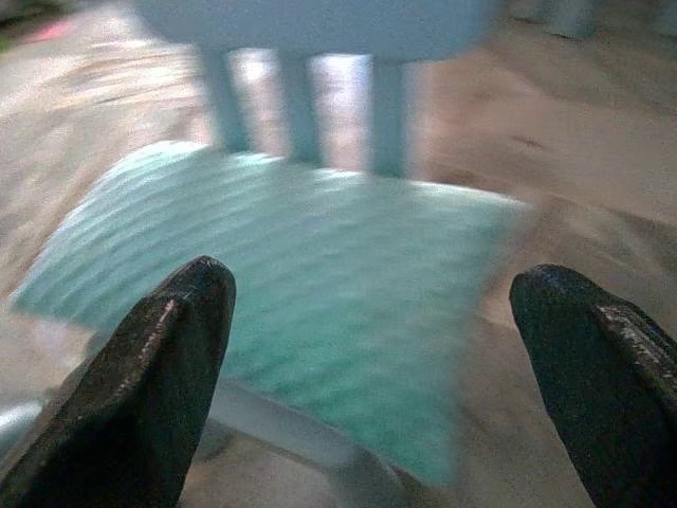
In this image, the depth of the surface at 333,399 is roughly 12.9 inches.
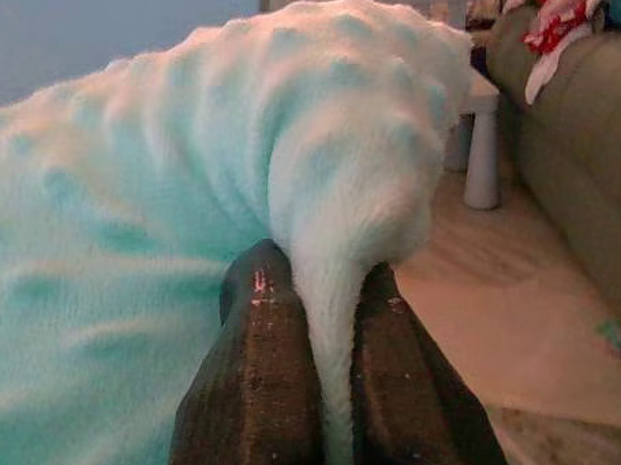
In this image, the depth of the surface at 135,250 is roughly 4.3 inches.
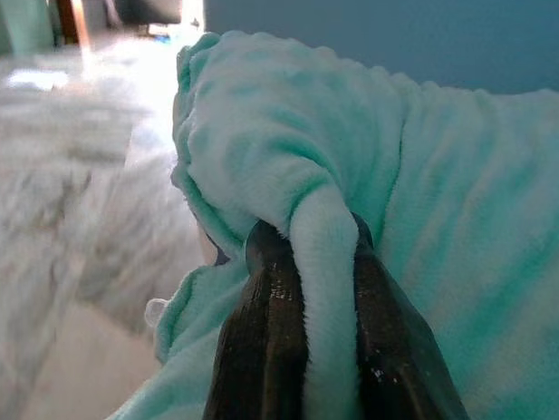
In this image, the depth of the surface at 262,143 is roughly 3.4 inches.
